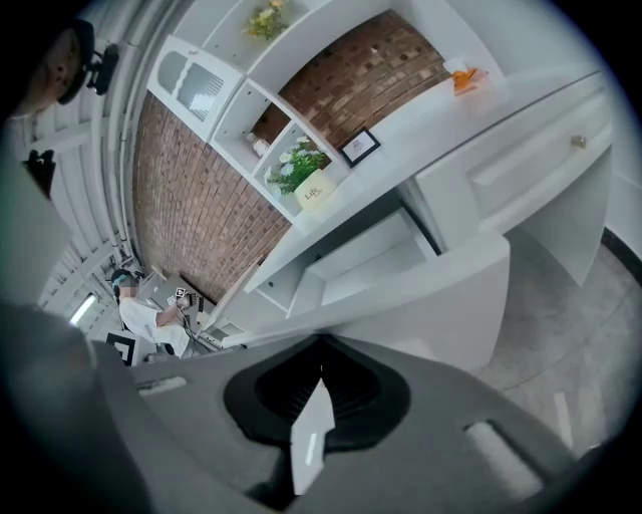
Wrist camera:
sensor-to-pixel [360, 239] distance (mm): 381
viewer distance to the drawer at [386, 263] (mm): 346
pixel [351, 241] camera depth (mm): 394
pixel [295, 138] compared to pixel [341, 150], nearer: pixel [295, 138]
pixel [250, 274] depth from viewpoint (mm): 995
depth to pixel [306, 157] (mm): 358
